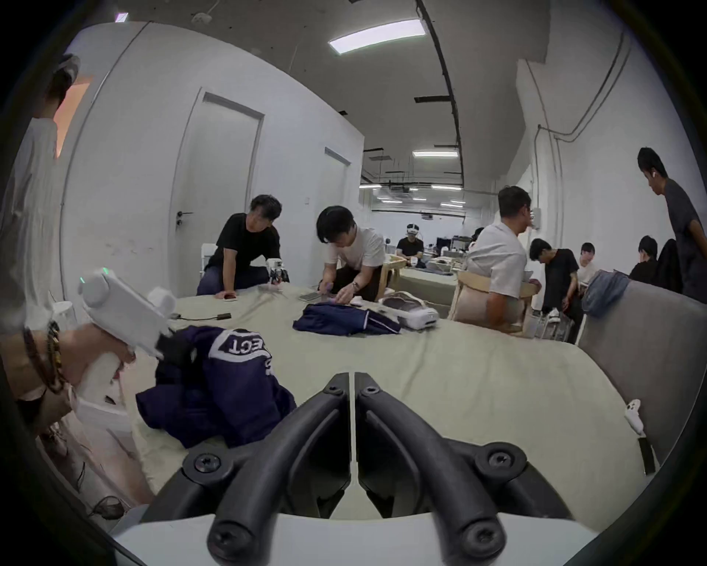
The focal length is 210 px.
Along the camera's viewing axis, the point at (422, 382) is 0.49 m out.
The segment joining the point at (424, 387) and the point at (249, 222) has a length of 1.30 m.
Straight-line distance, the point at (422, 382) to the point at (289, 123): 3.03 m.
